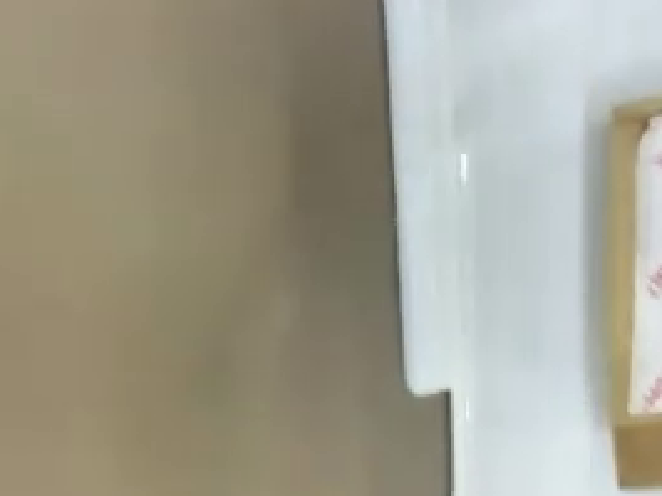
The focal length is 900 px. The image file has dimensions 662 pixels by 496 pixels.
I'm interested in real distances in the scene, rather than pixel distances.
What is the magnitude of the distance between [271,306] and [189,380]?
4.0cm

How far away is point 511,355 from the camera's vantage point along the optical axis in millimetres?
305

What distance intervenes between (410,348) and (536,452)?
7.4cm

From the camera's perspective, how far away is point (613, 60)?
28.0 cm

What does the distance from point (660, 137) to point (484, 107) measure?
0.061 meters

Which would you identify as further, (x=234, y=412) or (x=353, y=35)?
(x=234, y=412)

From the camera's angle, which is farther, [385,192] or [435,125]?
[385,192]

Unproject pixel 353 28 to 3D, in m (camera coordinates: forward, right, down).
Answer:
(0.285, 0.007, -0.071)

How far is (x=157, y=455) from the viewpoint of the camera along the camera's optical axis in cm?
32.1

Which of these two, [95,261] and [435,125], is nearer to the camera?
[435,125]

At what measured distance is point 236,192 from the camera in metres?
0.298

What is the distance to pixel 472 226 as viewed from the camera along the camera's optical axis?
29.3cm

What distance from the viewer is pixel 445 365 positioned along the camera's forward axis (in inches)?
11.22

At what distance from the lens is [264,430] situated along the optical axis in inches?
12.55

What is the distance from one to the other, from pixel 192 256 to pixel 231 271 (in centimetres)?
1.4

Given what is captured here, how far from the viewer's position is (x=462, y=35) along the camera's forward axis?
0.275 m

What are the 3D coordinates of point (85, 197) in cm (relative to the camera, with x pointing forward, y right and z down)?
(29.7, -8.3, -1.8)

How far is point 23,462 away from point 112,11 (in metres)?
0.169

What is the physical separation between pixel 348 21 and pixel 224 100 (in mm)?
48

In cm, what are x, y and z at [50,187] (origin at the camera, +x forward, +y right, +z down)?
(29.6, -9.5, -2.1)

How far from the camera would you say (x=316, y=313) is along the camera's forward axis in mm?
308
